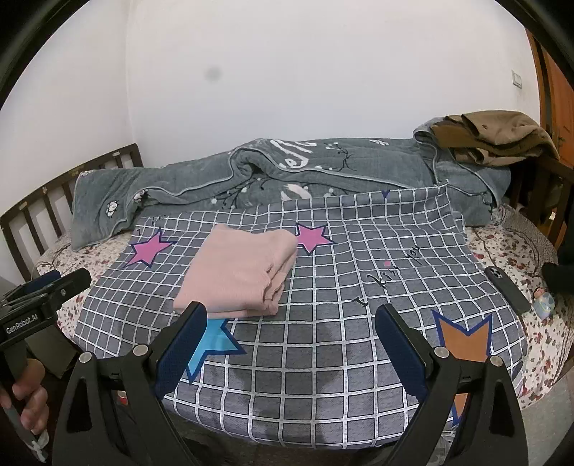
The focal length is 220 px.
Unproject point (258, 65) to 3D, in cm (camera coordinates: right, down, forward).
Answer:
(-14.8, -80.2, 74.5)

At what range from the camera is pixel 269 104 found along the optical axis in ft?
2.78

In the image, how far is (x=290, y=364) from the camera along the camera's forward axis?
0.27 meters

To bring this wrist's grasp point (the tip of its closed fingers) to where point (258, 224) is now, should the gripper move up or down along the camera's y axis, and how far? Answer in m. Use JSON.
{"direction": "up", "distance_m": 0.091}

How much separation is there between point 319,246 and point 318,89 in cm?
72.3

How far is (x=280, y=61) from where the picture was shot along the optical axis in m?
0.73

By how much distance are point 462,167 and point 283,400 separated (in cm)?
73.3

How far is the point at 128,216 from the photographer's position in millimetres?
657

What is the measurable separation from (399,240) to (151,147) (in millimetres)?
1336

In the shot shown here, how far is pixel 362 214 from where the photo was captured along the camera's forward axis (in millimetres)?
590

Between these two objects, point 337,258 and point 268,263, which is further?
point 337,258

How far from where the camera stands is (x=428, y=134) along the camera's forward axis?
0.53 m

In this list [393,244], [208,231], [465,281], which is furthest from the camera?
[208,231]

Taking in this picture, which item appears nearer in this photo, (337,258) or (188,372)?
(188,372)

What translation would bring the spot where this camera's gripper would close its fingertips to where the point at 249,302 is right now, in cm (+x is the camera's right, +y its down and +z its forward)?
(-6.4, 4.9, 18.8)

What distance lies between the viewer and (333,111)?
0.82 meters

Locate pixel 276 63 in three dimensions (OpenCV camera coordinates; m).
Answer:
(-0.066, -0.795, 0.734)

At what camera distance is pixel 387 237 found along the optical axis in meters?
0.50

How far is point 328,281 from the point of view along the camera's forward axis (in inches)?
15.92

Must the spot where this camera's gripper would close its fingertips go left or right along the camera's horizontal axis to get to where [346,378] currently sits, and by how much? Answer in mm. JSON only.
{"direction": "right", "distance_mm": 72}

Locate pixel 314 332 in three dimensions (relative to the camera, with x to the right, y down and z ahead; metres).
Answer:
(0.034, 0.129, 0.308)

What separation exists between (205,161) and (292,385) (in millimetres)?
789

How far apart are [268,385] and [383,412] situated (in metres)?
0.16

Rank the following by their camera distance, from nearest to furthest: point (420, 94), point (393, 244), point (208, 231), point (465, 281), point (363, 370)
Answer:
1. point (363, 370)
2. point (465, 281)
3. point (393, 244)
4. point (208, 231)
5. point (420, 94)

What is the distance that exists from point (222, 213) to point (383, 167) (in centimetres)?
51.4

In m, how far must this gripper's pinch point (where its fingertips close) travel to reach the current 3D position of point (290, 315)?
0.22

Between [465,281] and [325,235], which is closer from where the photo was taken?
[465,281]
